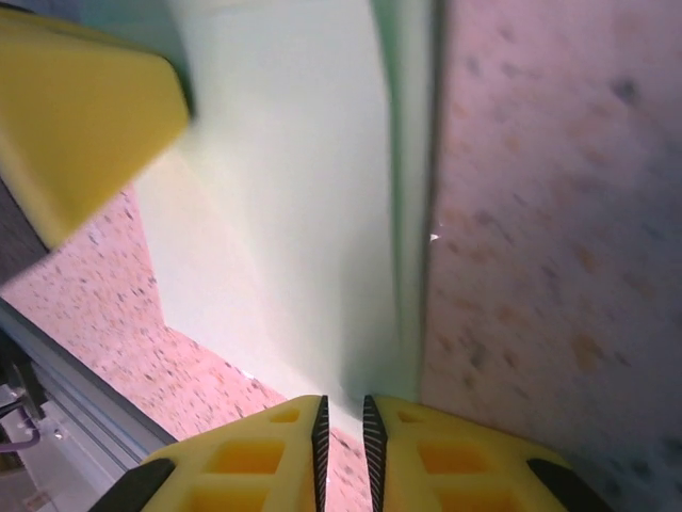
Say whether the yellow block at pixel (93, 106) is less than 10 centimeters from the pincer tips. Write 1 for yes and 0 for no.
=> 1
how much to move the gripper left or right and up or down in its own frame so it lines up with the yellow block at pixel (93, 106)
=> left: 4.5 centimeters and up: 6.4 centimeters
